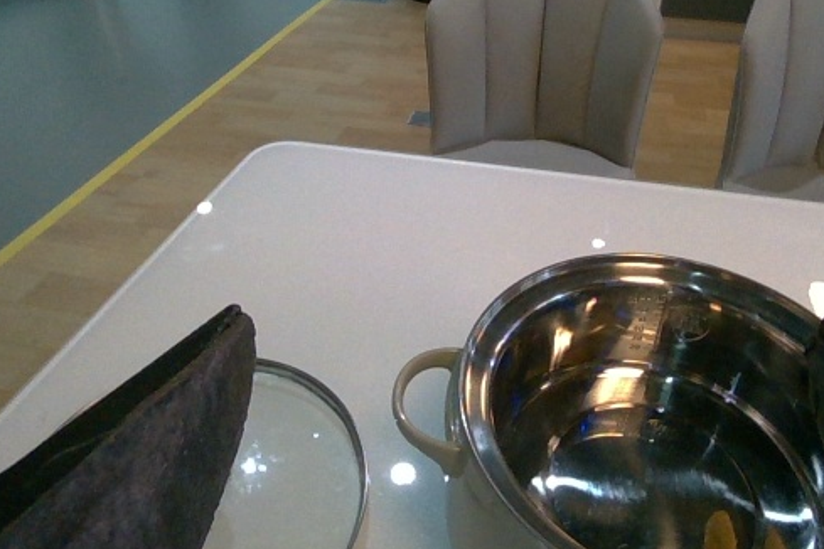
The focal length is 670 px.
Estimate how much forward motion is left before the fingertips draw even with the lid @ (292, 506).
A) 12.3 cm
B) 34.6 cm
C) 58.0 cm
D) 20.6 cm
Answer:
D) 20.6 cm
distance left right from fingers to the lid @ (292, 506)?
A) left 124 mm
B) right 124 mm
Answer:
A) left 124 mm
